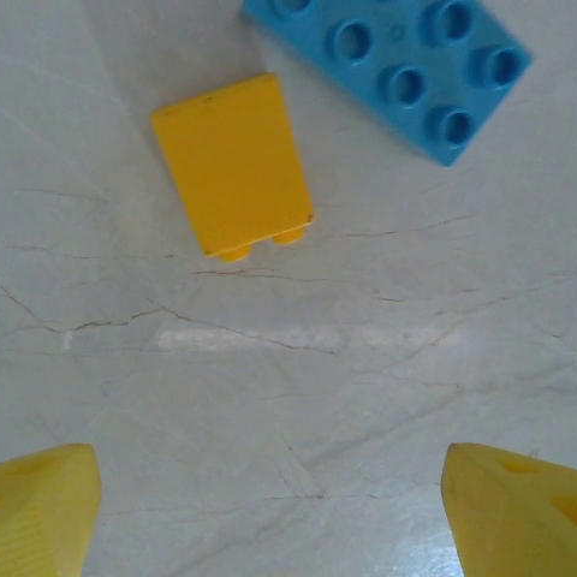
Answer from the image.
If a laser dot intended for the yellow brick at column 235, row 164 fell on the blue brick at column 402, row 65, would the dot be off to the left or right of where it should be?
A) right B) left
A

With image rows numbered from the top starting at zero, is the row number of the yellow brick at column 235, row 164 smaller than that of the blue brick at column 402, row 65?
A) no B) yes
A

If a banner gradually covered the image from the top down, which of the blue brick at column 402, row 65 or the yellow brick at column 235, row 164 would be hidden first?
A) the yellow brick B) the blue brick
B

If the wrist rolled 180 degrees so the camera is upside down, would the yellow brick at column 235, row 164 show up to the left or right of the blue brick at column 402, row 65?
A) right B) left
A

